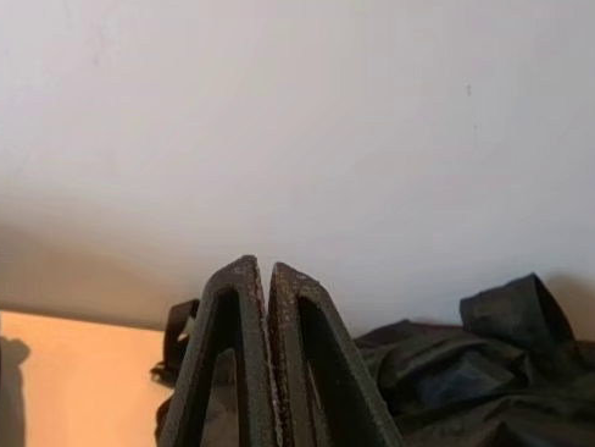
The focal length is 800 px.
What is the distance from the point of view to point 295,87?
630mm

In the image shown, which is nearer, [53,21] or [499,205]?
[53,21]

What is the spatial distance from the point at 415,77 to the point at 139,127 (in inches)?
8.72

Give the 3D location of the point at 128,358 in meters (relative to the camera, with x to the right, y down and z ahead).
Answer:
(-0.169, 0.133, 0.764)

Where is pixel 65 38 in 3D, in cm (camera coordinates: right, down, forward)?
(-18.0, -14.1, 60.8)

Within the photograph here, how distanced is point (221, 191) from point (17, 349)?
26.6 centimetres

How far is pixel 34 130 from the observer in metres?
0.658

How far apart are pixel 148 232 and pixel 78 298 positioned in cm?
12.1

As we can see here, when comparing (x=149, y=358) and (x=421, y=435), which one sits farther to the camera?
(x=149, y=358)

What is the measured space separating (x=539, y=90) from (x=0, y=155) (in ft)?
1.444

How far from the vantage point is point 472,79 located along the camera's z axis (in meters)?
0.624

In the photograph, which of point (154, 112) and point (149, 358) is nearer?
point (154, 112)

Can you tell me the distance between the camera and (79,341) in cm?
77.2

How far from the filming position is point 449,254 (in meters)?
0.731

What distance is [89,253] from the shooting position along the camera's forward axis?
743 millimetres

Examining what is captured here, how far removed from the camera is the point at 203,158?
2.204 ft

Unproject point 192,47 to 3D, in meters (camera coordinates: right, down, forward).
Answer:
(-0.082, -0.132, 0.611)

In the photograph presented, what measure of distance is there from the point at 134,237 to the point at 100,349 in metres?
0.126

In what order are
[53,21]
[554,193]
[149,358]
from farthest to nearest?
[149,358], [554,193], [53,21]

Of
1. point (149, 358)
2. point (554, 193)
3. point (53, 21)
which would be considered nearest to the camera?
point (53, 21)

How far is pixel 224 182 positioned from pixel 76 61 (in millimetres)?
159

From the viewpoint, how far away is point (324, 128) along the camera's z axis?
0.653 metres

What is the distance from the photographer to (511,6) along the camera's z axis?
589 millimetres
